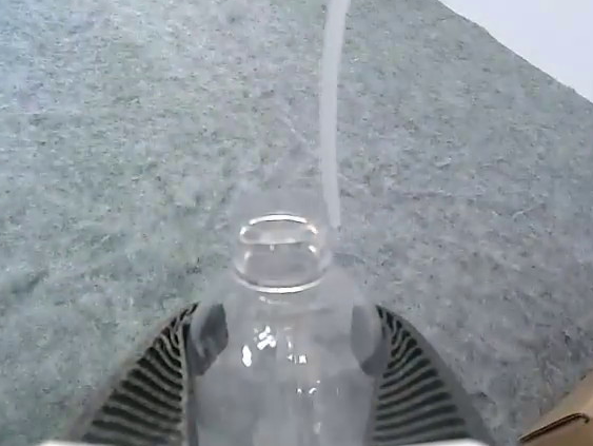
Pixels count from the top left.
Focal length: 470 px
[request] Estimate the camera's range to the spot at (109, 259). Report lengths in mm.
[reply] 244 millimetres
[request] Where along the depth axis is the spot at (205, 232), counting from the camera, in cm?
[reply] 26.1 centimetres
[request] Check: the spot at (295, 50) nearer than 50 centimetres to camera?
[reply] yes
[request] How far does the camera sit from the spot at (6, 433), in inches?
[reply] 7.7 inches
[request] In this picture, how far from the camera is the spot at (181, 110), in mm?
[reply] 308 millimetres
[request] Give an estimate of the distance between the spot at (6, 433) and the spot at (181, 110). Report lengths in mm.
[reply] 198 millimetres
